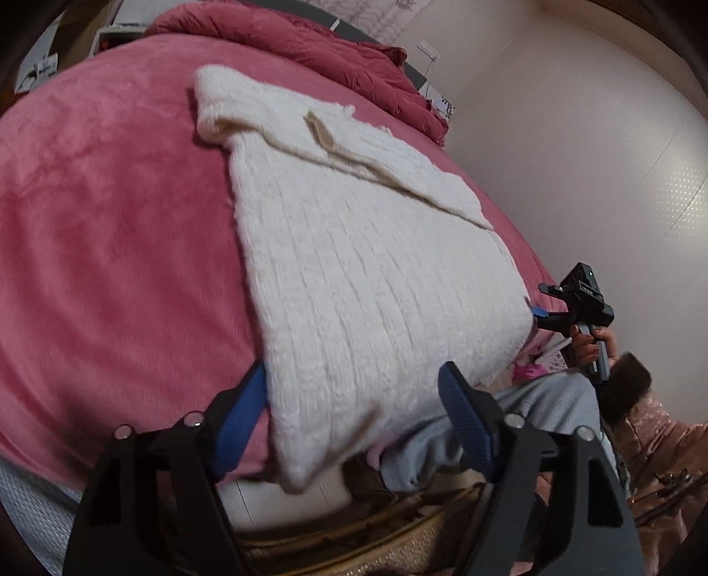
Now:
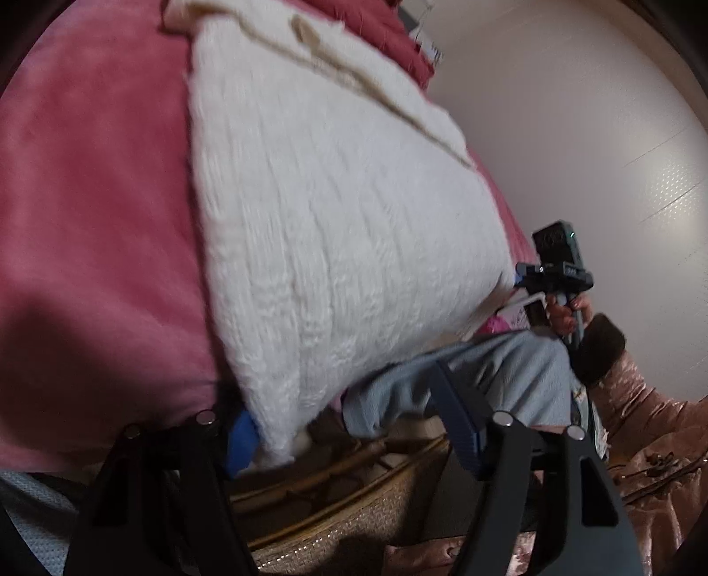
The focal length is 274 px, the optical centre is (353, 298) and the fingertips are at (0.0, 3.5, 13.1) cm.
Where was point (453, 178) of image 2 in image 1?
[465, 248]
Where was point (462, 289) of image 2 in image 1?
[477, 352]
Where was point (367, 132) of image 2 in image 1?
[382, 227]
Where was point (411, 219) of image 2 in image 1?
[421, 304]
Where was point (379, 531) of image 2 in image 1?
[408, 569]
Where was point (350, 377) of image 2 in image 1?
[373, 434]
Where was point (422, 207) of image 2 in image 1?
[433, 291]
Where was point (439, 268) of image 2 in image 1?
[449, 340]
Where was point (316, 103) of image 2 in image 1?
[335, 209]
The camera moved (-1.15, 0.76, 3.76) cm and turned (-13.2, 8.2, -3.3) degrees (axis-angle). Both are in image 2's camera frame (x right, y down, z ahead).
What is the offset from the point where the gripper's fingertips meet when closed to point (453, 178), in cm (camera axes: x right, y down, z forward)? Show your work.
In image 1: (465, 248)
Lens distortion: too large to triangulate
Depth by eye: about 27.3 cm
Right of the camera: about 11.2 cm
Down from the camera: about -13.5 cm
From the fingertips = (right, down, depth) - fingertips = (11.2, -13.5, 27.3) - (0.0, 3.5, 13.1) = (11.2, -17.0, 14.2) cm
Between the fingers? no
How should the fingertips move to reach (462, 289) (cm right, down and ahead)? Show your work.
In image 1: (477, 352)
Lens distortion: too large to triangulate
Depth by eye: about 20.1 cm
Right of the camera: about 8.4 cm
Down from the camera: about -0.7 cm
From the fingertips = (right, down, depth) - fingertips = (8.4, -0.7, 20.1) - (0.0, 3.5, 13.1) = (8.4, -4.2, 7.0) cm
Between the fingers? no
